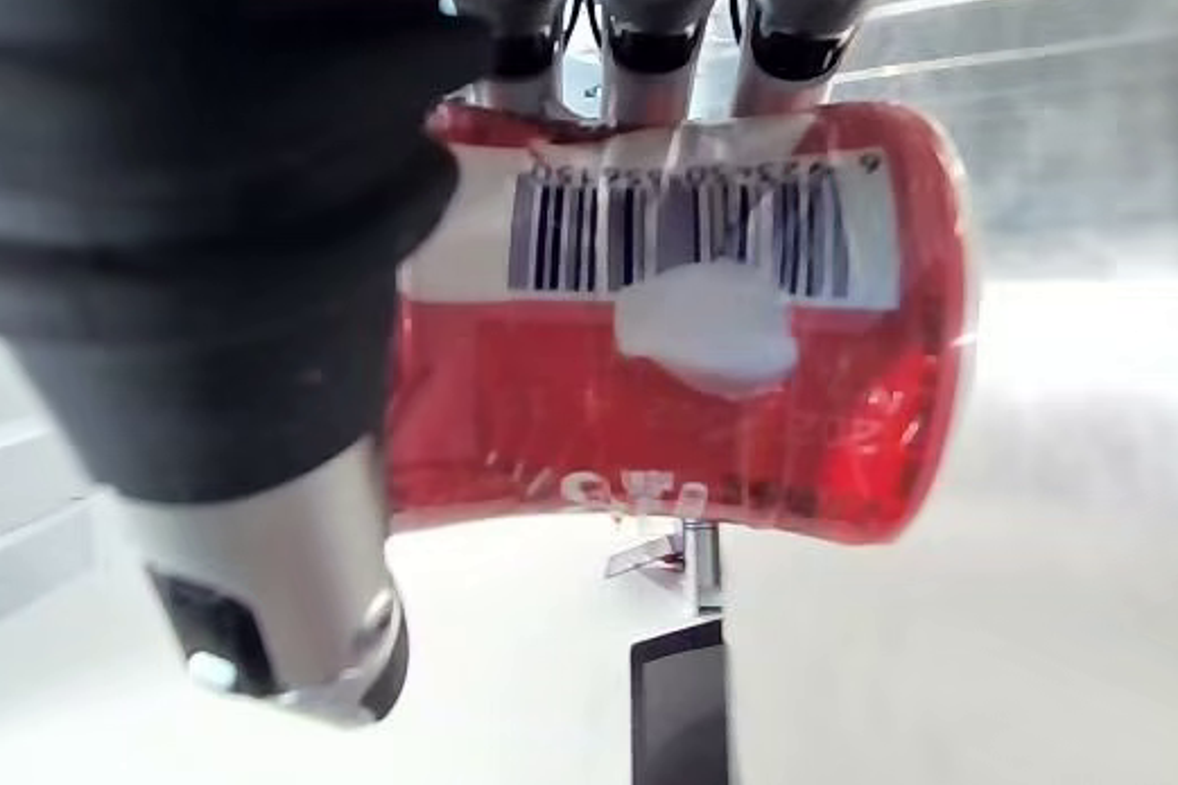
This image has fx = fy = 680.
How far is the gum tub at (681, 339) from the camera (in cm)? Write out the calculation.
Physical size ≈ 5.9 cm
Edge pixels: (675, 515), (689, 126)
Size in the image = √((689 − 675)² + (515 − 126)²) = 389 px
Distance = focal length × physical size ÷ size in the image = 680 × 5.9 ÷ 389 = 10.3 cm
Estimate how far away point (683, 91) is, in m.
0.139
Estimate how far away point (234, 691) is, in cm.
7.6
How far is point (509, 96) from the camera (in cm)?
13.5
